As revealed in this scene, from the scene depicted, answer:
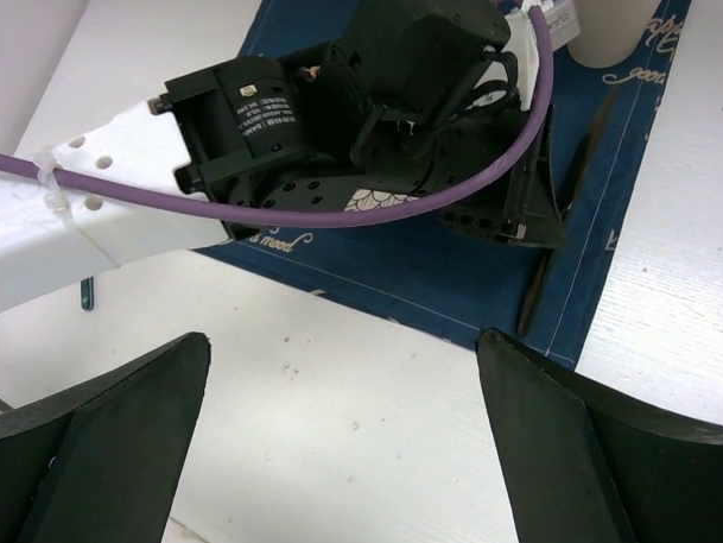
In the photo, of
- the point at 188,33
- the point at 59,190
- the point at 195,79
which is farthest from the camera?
the point at 188,33

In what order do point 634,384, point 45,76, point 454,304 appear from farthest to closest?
1. point 45,76
2. point 454,304
3. point 634,384

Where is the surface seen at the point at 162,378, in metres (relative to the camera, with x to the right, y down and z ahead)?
(-0.048, 0.026, 0.112)

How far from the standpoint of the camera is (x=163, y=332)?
0.52 metres

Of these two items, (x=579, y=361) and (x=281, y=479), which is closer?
(x=579, y=361)

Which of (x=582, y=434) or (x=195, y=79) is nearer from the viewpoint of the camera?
(x=582, y=434)

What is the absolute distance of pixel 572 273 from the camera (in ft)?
1.29

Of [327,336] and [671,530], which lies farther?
[327,336]

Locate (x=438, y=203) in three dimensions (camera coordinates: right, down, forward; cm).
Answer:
(4.0, -3.5, 24.5)

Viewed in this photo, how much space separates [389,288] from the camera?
0.44 m

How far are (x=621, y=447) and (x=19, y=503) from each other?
3.44 inches

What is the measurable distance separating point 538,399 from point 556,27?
290 mm

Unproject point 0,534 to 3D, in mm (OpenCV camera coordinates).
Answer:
(-50, 36, 64)

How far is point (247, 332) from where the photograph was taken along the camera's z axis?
18.98 inches

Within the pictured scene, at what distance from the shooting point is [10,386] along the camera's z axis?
0.57 m

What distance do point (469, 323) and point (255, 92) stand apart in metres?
0.27

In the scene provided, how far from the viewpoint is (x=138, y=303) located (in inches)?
21.11

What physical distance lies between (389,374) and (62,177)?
0.30m

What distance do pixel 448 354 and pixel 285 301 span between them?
172 millimetres

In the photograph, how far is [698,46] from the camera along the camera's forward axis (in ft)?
1.35

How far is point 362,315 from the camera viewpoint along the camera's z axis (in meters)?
0.45

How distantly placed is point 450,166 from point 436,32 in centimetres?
9.2

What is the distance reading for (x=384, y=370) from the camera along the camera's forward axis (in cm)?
42.8
